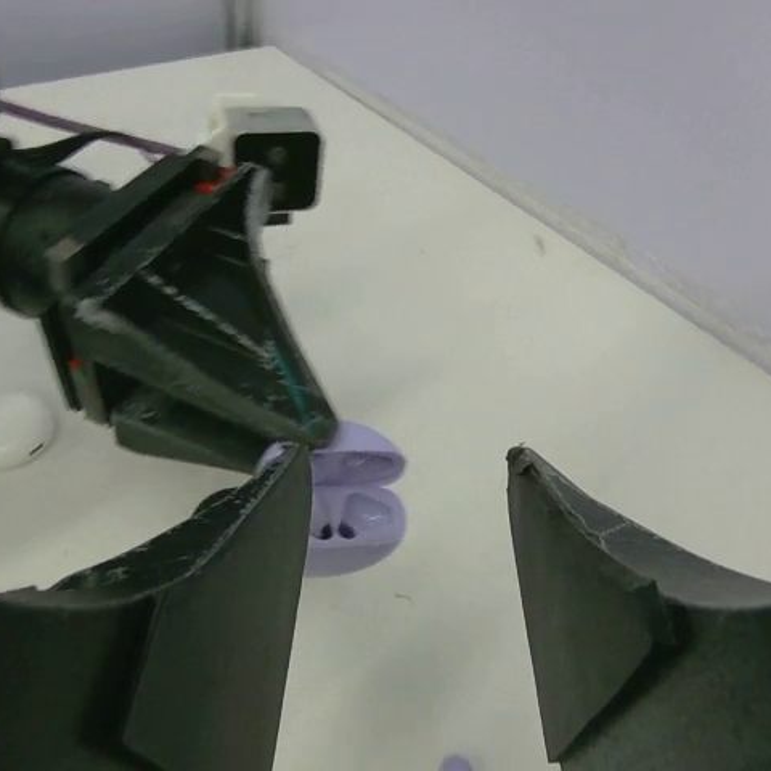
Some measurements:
Is the white disc found on the right side of the jaws from the camera's view?
1. Yes 2. No

2

